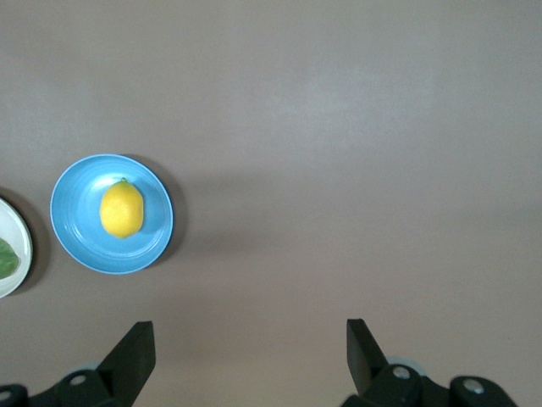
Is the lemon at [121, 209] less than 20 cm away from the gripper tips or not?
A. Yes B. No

B

